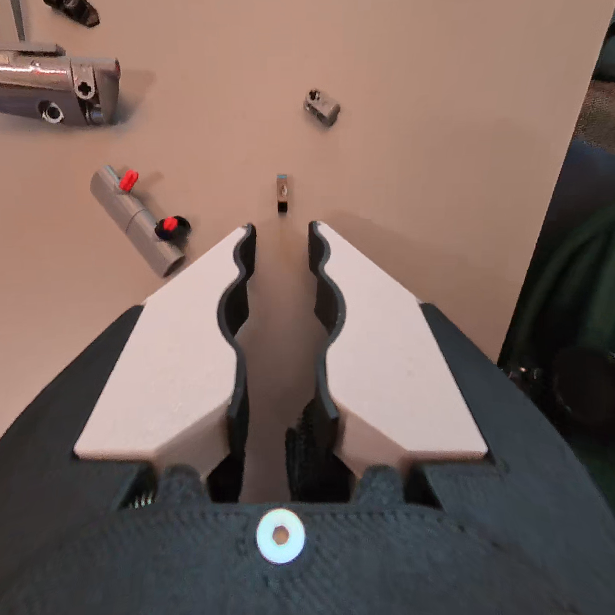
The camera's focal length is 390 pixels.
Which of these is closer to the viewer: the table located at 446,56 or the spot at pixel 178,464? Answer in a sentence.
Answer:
Between the spot at pixel 178,464 and the table located at 446,56, the nearer to the camera turns out to be the spot at pixel 178,464.
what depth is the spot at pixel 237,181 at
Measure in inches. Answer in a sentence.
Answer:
Seen from the camera, the spot at pixel 237,181 lies at a depth of 6.1 in.
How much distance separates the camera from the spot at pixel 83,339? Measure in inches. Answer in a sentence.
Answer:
In this image, the depth of the spot at pixel 83,339 is roughly 5.9 in.
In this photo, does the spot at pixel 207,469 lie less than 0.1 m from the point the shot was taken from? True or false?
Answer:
true
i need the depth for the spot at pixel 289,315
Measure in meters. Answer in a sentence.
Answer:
In camera coordinates, the spot at pixel 289,315 has a depth of 0.158 m.
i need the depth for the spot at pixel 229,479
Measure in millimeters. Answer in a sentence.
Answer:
Measured from the camera, the spot at pixel 229,479 is 156 mm away.
